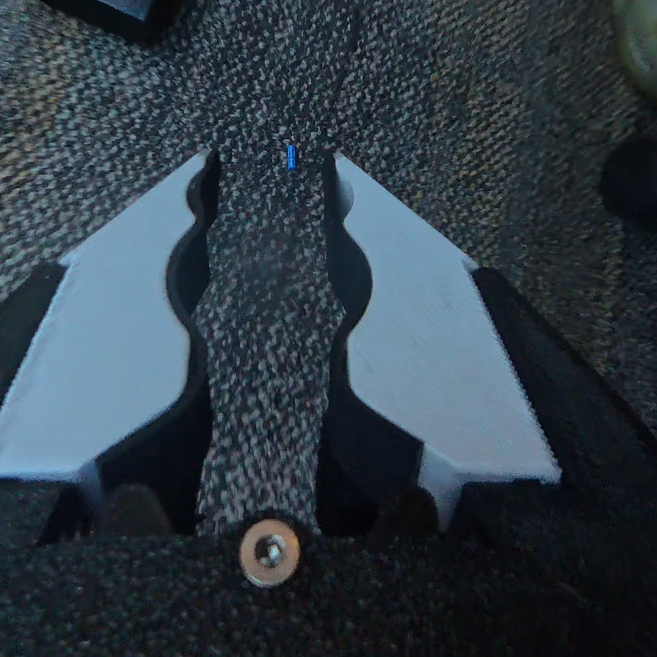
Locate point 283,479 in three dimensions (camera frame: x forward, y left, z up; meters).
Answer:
(0.325, 0.027, -0.081)

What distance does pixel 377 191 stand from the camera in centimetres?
11.5

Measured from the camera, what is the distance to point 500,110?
38.7cm

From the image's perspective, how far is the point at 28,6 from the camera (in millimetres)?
260

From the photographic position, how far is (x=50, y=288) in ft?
0.283

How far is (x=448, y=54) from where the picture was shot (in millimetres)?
370

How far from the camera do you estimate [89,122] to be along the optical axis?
0.909 ft

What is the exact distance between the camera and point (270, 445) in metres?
0.322

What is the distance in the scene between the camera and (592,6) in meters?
0.422

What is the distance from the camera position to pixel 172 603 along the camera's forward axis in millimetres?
54

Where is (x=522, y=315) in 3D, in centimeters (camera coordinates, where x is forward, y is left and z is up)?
(9.0, -3.1, 0.3)
